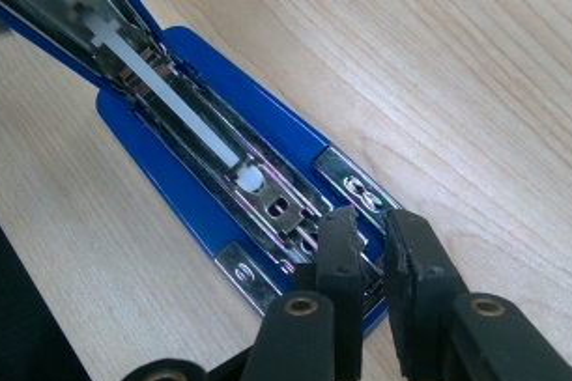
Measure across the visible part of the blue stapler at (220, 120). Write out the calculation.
True span ≈ 4.8 cm
Edge pixels: (155, 186), (257, 84)
Span in pixels = sqrt((257 - 155)^2 + (186 - 84)^2) = 144 px
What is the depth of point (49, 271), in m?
0.151
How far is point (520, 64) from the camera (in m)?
0.146
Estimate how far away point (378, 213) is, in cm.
12.0
